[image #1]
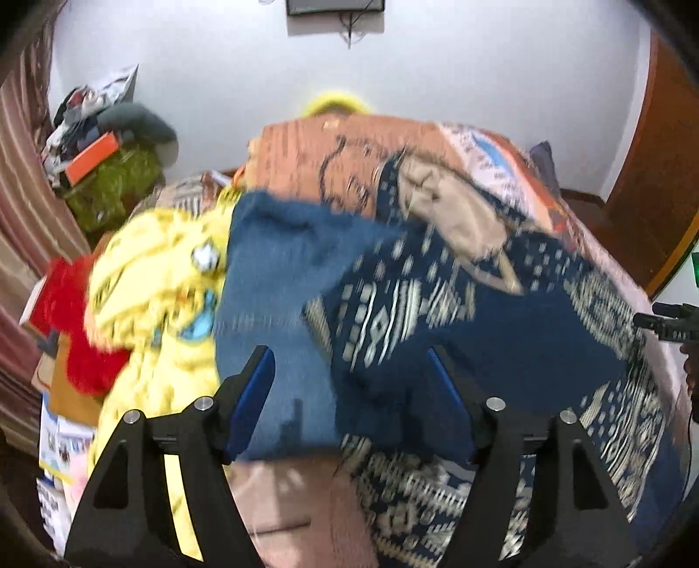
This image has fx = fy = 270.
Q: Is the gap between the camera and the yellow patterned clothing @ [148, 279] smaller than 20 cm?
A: nope
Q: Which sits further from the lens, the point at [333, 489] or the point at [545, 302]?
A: It's the point at [545, 302].
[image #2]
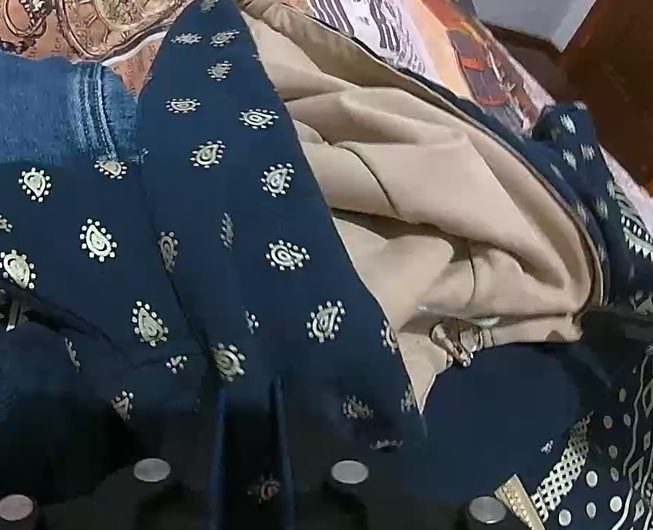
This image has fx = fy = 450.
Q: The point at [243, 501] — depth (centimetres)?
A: The depth is 10.2 cm.
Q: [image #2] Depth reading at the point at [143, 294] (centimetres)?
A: 11.0 cm or so.
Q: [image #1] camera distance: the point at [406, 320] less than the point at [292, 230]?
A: yep
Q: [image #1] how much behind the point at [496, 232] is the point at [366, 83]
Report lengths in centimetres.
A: About 62.4 cm further away.
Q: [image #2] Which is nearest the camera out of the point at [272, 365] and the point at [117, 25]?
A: The closer one is the point at [272, 365].
